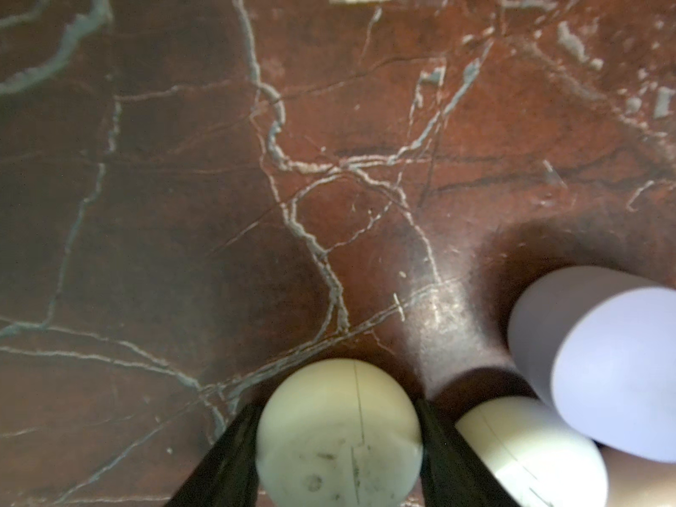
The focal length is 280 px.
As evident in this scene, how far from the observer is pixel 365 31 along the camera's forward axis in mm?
72

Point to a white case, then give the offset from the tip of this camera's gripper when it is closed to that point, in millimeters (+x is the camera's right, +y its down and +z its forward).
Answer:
(336,442), offset (-1, -3, -20)

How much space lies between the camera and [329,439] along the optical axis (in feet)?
0.249

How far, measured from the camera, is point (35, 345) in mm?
89

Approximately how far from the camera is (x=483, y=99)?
76 mm

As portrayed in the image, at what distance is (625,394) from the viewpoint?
7.0cm

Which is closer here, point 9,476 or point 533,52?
point 533,52

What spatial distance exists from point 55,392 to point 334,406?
3.66 inches

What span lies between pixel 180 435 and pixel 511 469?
10.5 cm

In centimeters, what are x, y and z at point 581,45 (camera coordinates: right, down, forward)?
(6.4, -5.1, 7.4)

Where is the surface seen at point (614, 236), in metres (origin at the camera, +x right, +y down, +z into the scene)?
(0.084, -0.005, 0.086)

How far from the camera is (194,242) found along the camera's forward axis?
0.273 feet

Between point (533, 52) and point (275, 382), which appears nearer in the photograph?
point (533, 52)

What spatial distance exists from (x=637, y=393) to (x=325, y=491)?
82mm

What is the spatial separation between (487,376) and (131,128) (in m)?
0.129

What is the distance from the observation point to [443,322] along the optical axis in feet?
0.299

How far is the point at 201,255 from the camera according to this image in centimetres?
8.4

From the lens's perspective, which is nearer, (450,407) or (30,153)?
(30,153)
